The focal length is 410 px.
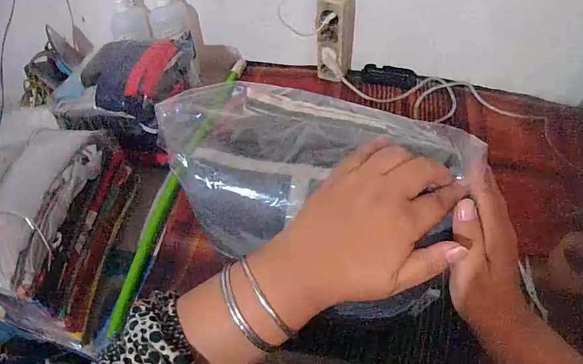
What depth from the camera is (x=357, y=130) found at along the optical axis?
34.1 cm

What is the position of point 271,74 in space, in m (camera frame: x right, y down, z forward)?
(-0.052, -0.243, 0.903)

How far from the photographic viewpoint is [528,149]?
68.1 centimetres

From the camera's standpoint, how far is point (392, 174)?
0.27 m

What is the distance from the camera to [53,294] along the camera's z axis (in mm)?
496

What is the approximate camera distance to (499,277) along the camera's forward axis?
266 mm

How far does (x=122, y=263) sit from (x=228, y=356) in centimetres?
45.8

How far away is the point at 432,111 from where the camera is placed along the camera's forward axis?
783 millimetres

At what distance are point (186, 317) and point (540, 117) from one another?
2.639ft

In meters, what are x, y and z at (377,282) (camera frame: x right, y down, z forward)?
(0.055, 0.065, 0.253)

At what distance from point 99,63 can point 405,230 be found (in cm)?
64.7

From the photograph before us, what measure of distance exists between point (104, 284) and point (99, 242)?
72 millimetres

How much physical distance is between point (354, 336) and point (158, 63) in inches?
21.69

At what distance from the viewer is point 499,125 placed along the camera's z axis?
737mm

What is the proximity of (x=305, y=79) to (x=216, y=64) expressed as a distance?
210 millimetres

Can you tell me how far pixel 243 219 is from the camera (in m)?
0.33

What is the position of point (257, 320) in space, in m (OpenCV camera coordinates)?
(-0.025, 0.090, 0.258)

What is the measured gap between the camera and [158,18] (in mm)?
812
